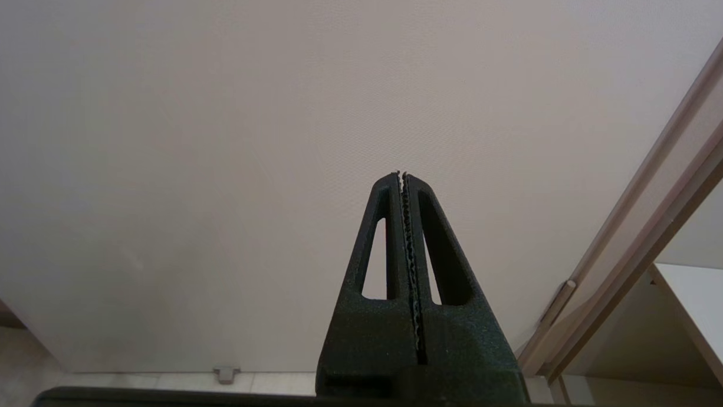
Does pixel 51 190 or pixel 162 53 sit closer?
pixel 162 53

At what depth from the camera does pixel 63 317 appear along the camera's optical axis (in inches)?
25.75

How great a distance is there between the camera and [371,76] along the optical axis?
395 millimetres

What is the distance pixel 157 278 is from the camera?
1.931 ft

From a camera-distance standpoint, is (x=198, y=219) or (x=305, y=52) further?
(x=198, y=219)

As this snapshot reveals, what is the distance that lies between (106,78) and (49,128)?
0.104 m

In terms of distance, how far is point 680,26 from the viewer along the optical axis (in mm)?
353

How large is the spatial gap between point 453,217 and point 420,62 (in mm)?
228

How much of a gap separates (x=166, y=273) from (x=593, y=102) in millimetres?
614

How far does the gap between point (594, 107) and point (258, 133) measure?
0.372 metres

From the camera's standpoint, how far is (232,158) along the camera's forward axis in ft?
1.490

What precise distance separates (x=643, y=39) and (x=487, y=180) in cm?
20.9

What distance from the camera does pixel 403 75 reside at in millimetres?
394

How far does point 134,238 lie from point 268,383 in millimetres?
432

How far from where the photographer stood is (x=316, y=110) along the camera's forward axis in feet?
1.371

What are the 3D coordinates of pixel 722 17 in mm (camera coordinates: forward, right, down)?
(347, 328, -169)

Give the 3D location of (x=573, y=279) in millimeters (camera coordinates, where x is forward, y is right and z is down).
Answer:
(617, 343, 123)

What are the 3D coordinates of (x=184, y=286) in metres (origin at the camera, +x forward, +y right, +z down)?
(0.604, -0.283, 0.132)

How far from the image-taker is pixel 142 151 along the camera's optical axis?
17.44 inches

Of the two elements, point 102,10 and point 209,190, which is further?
point 209,190

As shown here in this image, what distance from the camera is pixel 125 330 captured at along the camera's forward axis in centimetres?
68.1
